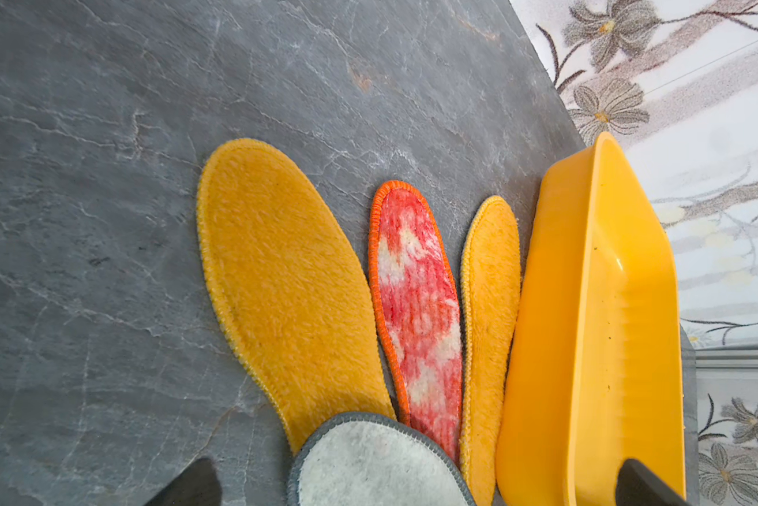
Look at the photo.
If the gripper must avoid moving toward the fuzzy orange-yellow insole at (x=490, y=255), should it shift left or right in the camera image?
Left.
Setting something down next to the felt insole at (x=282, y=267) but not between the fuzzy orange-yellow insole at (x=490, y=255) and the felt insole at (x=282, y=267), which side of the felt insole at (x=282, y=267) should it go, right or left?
Left.
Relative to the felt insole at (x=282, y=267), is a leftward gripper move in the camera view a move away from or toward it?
Toward.
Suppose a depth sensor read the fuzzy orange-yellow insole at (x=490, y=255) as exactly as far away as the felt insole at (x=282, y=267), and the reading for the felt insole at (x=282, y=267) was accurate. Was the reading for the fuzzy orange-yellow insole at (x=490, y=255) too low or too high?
Too low.
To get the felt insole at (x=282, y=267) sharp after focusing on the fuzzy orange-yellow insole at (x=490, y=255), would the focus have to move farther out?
No.
